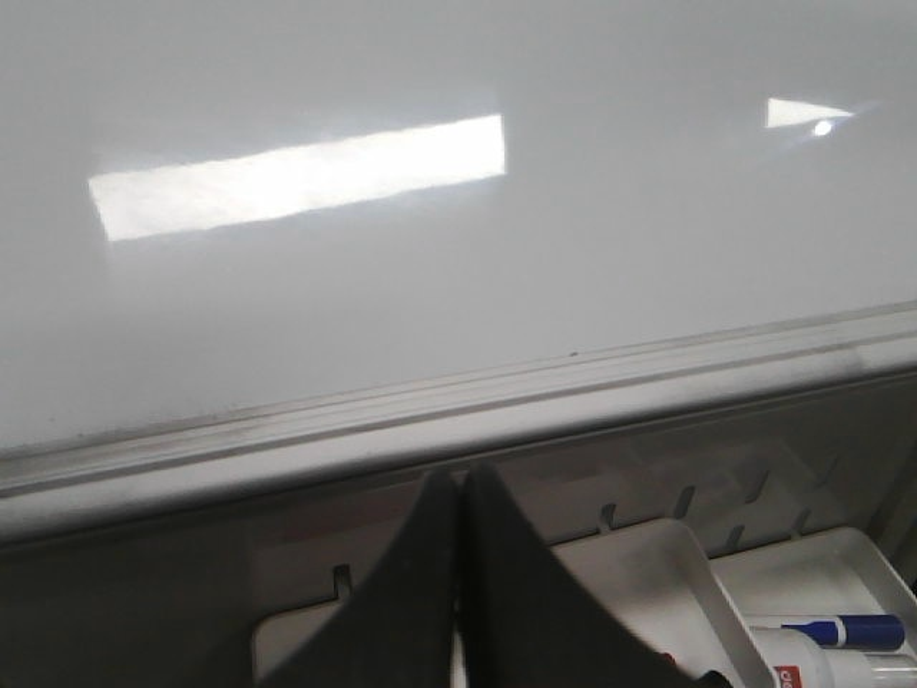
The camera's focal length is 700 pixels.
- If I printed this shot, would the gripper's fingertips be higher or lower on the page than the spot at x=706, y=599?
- higher
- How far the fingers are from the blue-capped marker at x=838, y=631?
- 12.9 inches
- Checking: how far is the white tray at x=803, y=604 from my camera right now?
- 14.8 inches
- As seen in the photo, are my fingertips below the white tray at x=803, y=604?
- no
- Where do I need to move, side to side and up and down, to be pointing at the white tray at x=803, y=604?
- right by 7.2 inches, then down by 7.8 inches
